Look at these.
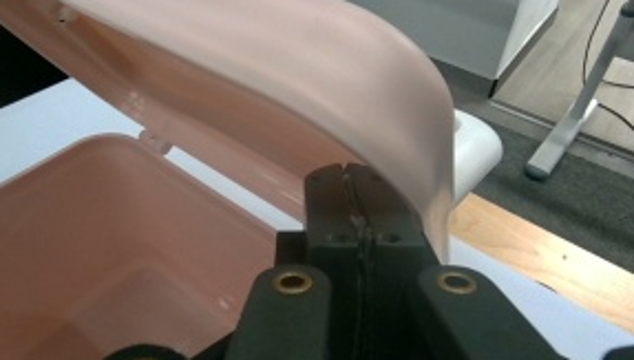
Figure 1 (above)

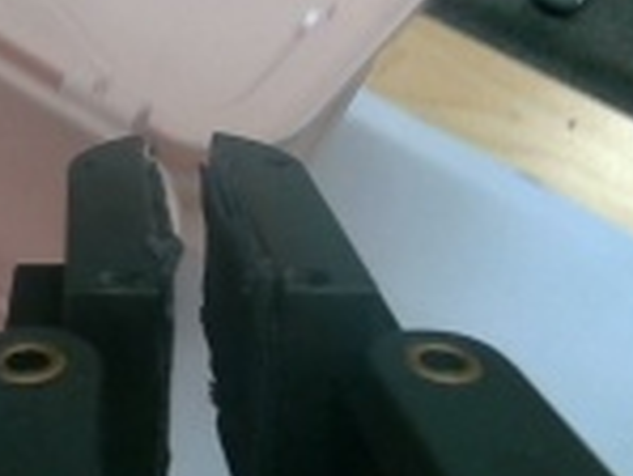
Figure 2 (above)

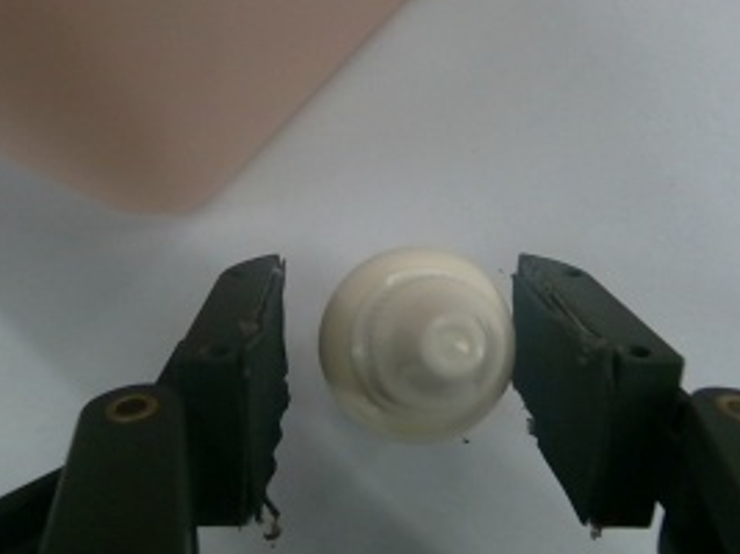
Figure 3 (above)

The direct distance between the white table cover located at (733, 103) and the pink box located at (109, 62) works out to 5.7 inches.
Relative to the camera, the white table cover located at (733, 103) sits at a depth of 5.9 inches.
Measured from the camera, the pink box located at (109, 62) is 2.9 inches away.
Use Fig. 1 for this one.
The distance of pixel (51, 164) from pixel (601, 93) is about 76.3 inches.
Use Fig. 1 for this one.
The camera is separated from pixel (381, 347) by 3.1 inches.
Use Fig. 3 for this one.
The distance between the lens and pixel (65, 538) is 2.0 inches.
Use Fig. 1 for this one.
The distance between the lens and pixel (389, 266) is 3.1 inches.
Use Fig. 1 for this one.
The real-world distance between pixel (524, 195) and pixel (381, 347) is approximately 55.8 inches.
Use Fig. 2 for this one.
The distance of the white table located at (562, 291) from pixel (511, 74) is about 5.0 inches.
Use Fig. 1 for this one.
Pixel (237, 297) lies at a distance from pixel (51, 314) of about 5.0 inches.
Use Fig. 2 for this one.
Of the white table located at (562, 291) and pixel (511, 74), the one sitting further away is pixel (511, 74).
